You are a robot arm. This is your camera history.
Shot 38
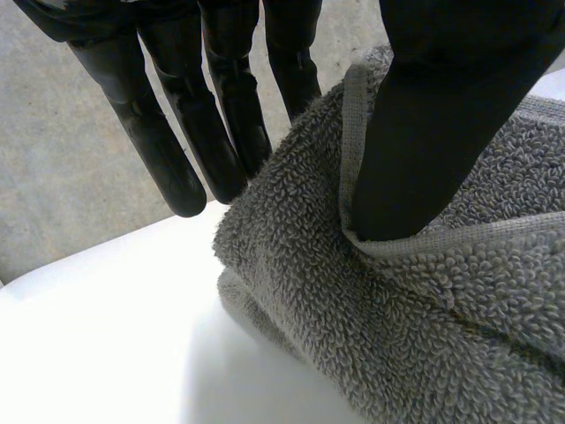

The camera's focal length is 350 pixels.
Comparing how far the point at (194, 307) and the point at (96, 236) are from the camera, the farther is the point at (96, 236).
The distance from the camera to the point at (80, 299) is 38.4cm.
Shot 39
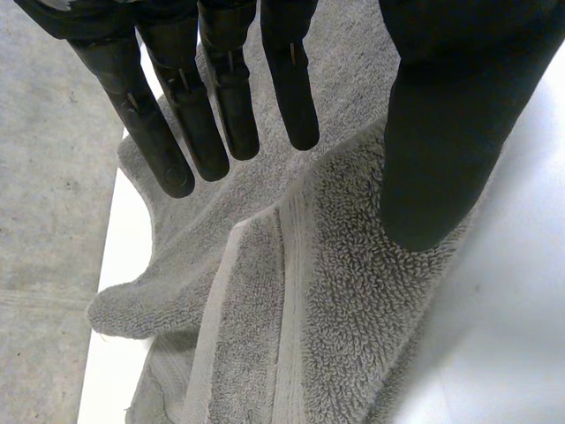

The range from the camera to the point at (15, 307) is 50.0cm.
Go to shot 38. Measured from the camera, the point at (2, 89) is 51.4cm away.
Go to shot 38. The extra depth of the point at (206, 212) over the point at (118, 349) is 29.6cm.
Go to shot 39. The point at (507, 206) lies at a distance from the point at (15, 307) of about 61.7cm.
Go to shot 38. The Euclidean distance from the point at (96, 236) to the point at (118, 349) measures 39.9cm.
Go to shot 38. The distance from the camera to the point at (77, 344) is 29.3cm.
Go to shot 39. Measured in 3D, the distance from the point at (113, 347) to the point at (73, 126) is 46.3cm.
